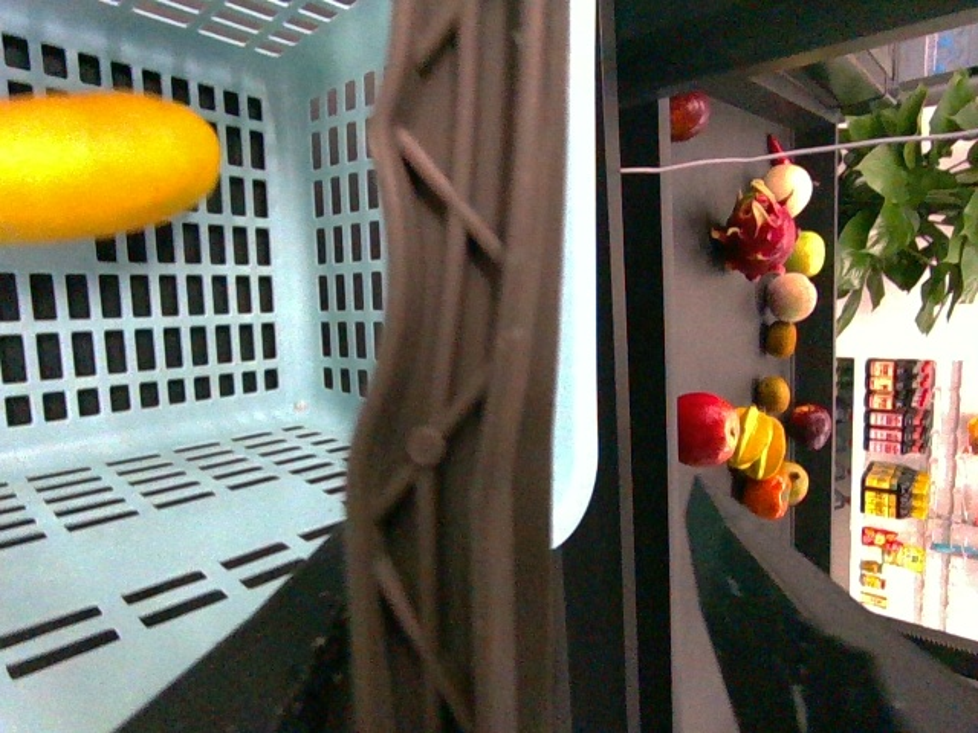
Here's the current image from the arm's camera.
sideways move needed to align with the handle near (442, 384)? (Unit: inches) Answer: left by 0.6in
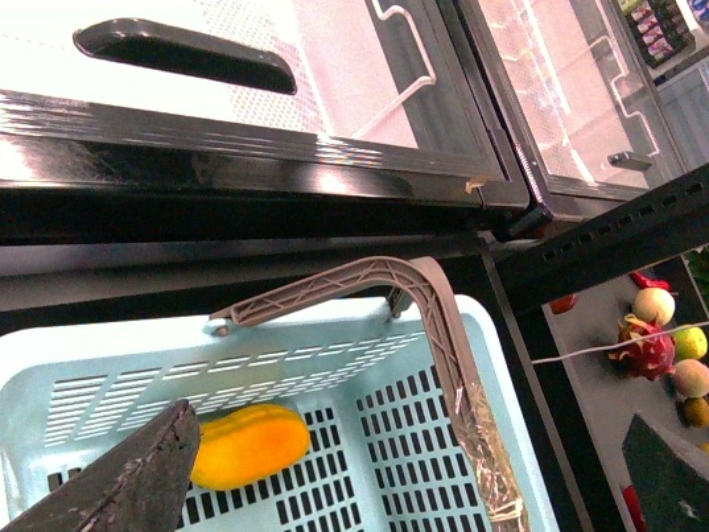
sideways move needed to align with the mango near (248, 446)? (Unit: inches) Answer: left by 4.0in
